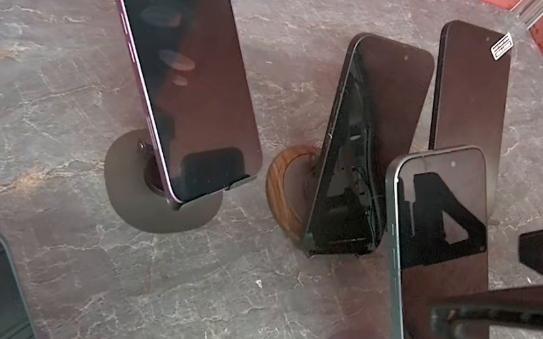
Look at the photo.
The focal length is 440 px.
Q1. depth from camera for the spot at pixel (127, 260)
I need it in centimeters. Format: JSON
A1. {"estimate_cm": 28.9}

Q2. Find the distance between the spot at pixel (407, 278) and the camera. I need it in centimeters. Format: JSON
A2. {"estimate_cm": 21.9}

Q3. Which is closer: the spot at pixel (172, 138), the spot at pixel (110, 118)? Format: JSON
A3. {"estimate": "spot at pixel (172, 138)"}

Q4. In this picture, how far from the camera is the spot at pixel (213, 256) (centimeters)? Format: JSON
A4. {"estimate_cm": 31.2}

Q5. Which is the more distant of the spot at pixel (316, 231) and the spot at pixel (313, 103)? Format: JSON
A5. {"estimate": "spot at pixel (313, 103)"}

